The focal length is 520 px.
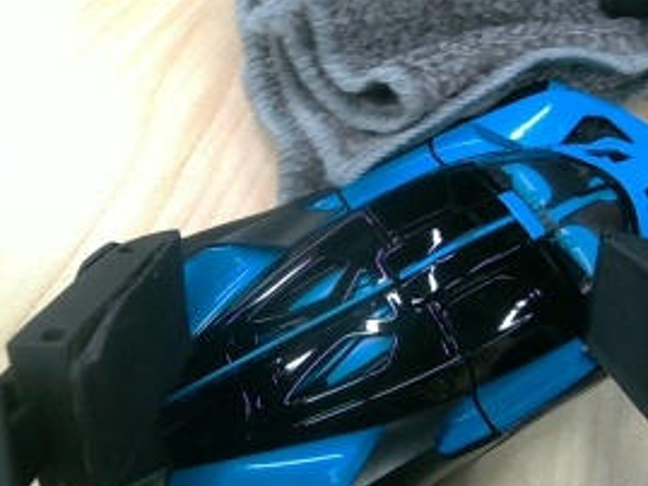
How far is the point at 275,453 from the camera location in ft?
0.265

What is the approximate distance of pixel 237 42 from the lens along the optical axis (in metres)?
0.177

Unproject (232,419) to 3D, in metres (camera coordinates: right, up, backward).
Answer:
(-0.014, -0.028, -0.082)

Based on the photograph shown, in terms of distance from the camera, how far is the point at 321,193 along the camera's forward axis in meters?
0.106

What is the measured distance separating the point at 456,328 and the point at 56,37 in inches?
6.74

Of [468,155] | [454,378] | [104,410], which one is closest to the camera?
[104,410]

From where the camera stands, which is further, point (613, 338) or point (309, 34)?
point (309, 34)

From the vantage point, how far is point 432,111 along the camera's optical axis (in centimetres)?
12.9

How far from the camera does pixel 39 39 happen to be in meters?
0.181

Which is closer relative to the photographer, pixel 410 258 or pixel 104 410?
pixel 104 410

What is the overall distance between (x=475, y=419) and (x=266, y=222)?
0.051m

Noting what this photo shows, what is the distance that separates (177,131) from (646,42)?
0.459ft

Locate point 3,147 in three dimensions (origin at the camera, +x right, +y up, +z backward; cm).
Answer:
(-9.7, 2.9, -15.9)

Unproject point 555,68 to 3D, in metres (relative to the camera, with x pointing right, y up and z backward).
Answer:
(0.058, 0.044, -0.128)

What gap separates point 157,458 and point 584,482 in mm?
88

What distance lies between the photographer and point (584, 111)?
11.9 centimetres

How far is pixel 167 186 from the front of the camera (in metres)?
0.151

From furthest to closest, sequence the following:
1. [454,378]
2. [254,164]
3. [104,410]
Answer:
[254,164]
[454,378]
[104,410]

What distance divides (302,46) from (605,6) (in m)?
0.089

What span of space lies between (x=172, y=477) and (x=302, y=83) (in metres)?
0.100

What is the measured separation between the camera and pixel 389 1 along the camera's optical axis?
0.130 m

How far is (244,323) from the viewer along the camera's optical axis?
89 millimetres

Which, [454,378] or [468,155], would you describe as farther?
[468,155]
